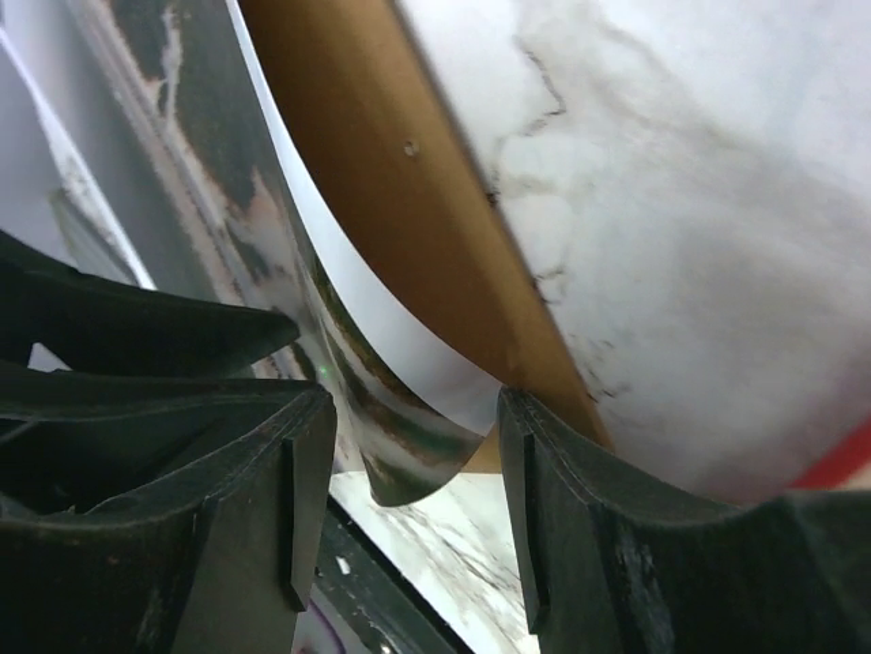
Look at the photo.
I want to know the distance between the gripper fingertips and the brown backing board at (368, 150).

Right now, the brown backing board at (368, 150) is 7.0 centimetres from the gripper tips.

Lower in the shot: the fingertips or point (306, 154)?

The fingertips are lower in the shot.

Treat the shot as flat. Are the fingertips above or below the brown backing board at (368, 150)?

In the shot, the fingertips are below the brown backing board at (368, 150).

